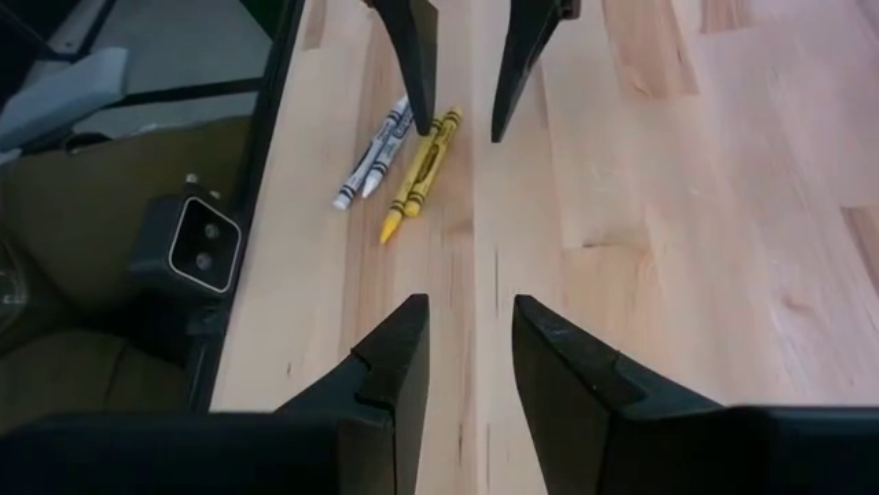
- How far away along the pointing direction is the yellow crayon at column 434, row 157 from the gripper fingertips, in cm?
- Still 17.1 centimetres.
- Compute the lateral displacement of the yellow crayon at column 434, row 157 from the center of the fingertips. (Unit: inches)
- About 0.5 inches to the left.
